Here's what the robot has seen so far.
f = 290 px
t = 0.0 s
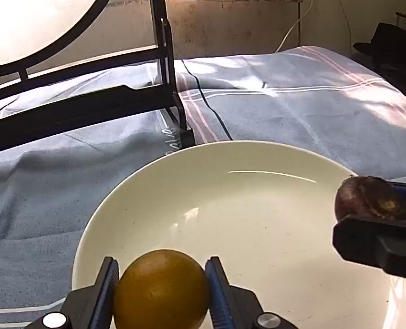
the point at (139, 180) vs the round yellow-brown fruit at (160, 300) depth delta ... 6.1 inches
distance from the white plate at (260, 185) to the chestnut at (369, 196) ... 6.6 inches
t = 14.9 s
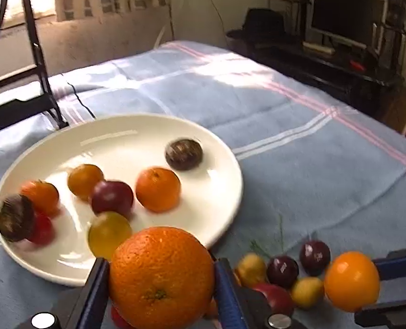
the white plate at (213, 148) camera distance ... 13.3 inches
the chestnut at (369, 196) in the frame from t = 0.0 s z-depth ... 4.1 inches
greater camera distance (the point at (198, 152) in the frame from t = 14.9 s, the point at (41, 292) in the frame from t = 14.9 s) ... The point at (198, 152) in the frame from t = 14.9 s
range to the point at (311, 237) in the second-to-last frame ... 9.0 inches
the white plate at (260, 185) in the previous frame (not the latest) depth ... 10.7 inches
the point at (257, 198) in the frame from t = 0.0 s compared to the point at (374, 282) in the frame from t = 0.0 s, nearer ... The point at (374, 282) in the frame from t = 0.0 s
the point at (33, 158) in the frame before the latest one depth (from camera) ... 12.8 inches
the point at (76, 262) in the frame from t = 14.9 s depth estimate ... 8.8 inches
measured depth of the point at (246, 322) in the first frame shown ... 3.0 inches
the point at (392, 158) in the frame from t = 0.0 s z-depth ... 12.8 inches
